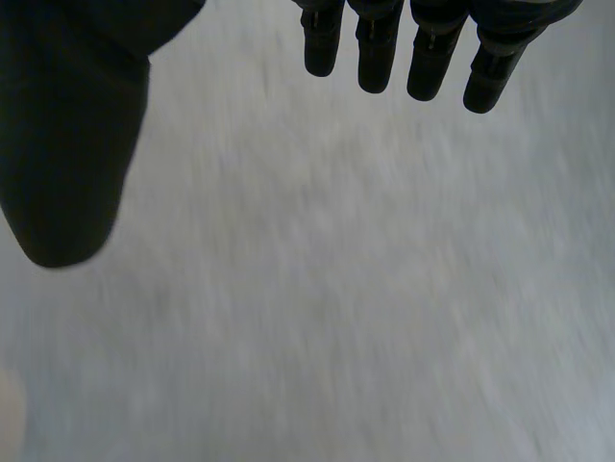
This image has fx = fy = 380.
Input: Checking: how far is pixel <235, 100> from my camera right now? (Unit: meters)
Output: 0.552
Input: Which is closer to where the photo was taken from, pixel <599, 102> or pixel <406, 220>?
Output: pixel <406, 220>
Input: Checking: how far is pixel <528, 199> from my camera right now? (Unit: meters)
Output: 0.613
